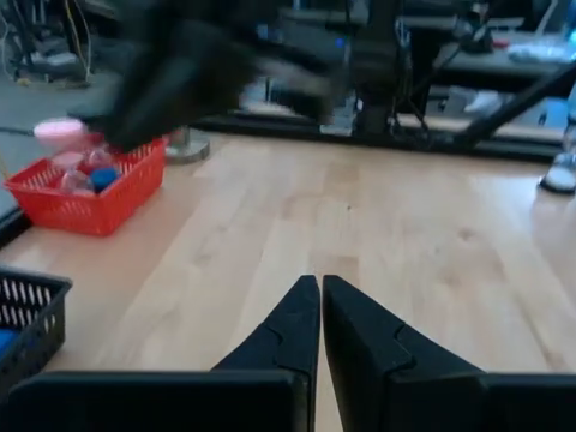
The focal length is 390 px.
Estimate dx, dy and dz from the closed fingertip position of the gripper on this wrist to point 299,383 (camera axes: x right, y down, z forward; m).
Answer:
(-0.007, -0.004, -0.071)

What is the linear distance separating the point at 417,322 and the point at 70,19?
13.577 ft

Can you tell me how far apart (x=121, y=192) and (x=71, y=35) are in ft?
12.872

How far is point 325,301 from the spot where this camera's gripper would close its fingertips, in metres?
0.015

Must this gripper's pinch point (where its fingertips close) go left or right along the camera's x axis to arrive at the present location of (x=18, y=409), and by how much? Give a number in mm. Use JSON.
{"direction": "left", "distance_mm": 33}

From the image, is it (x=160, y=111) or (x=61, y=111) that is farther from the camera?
(x=61, y=111)

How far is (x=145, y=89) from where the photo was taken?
198 mm

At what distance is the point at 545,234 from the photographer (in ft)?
1.406

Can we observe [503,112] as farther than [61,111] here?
No

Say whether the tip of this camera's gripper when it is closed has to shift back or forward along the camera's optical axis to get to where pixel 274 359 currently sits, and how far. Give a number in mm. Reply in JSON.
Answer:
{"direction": "back", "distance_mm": 48}

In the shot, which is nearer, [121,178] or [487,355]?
[487,355]

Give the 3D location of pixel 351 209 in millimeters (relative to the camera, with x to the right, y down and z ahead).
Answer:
(73, -8, 457)

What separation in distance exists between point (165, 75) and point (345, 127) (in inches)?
18.06

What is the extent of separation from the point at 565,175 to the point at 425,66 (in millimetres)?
491

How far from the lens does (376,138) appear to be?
0.608 meters

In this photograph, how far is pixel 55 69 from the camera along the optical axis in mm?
3437

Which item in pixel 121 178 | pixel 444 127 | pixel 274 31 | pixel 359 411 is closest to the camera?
pixel 359 411

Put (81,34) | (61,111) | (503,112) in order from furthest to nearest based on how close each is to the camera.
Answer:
(81,34) > (61,111) > (503,112)

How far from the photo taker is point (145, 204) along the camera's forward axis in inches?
17.71

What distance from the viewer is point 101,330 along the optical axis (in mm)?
294

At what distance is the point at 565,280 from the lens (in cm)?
36.6

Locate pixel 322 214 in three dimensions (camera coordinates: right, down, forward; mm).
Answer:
(39, -2, 447)

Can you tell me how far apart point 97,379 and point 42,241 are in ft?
1.371

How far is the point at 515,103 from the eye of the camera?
0.562m

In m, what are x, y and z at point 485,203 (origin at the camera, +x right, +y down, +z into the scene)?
(0.243, -0.015, 0.482)

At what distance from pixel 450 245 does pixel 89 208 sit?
365 mm

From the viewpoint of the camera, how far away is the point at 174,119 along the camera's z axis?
0.212 metres
